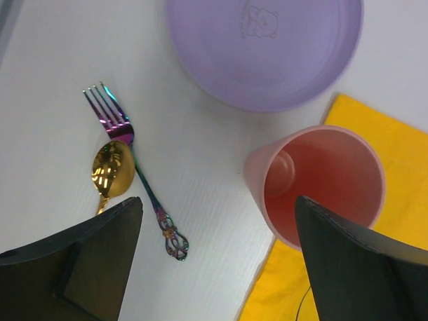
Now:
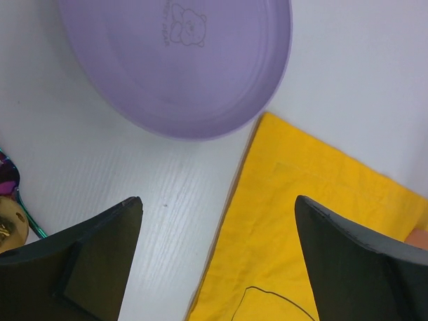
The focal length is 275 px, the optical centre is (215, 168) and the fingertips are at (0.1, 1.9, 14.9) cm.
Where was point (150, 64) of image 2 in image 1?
[229, 54]
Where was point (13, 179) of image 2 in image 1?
[130, 135]
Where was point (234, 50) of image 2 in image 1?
[305, 38]
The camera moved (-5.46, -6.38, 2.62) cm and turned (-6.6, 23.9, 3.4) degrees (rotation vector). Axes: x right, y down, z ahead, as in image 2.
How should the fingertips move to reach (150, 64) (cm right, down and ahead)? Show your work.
Match in image 1: (229, 54)
Lens distortion: small
With the camera's turn undone = (229, 54) rotated by (6.6, -23.9, -3.4) degrees = (97, 7)
Disparity in y = 7 - 64 = -57 px
Pixels from centre = 7 - 168 = -161 px
Depth = (focal length * move down - pixels from centre * move ahead) / disparity = (275 * (-6.38) - (-161) * 2.62) / (-57) = (-1754.5 - (-421.82)) / (-57) = -1332.68 / (-57) = 23.4 cm
Right of the camera = (x - centre x) * depth / focal length = (150 - 215) * 23.4 / 275 = -5.5 cm
Down from the camera = (y - centre y) * depth / focal length = (64 - 168) * 23.4 / 275 = -8.8 cm
Offset = (right, down, depth) - fingertips = (-5.5, -8.8, 23.4) - (0.1, 1.9, 14.9) = (-5.6, -10.7, 8.5) cm
Between the fingers? no
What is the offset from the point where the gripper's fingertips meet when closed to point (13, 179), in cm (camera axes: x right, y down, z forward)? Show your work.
Match in image 1: (130, 135)
Lens distortion: small
With the camera's turn undone = (130, 135) rotated by (6.6, -23.9, -3.4) degrees = (-33, 99)
Disparity in y = 99 - 179 = -80 px
Pixels from centre = 99 - 168 = -69 px
Depth = (focal length * move down - pixels from centre * move ahead) / disparity = (275 * (-6.38) - (-69) * 2.62) / (-80) = (-1754.5 - (-180.78)) / (-80) = -1573.72 / (-80) = 19.7 cm
Right of the camera: about -14.7 cm
Down from the camera: about 0.8 cm
Offset = (right, down, depth) - fingertips = (-14.7, 0.8, 19.7) - (0.1, 1.9, 14.9) = (-14.8, -1.1, 4.8) cm
Between the fingers? no
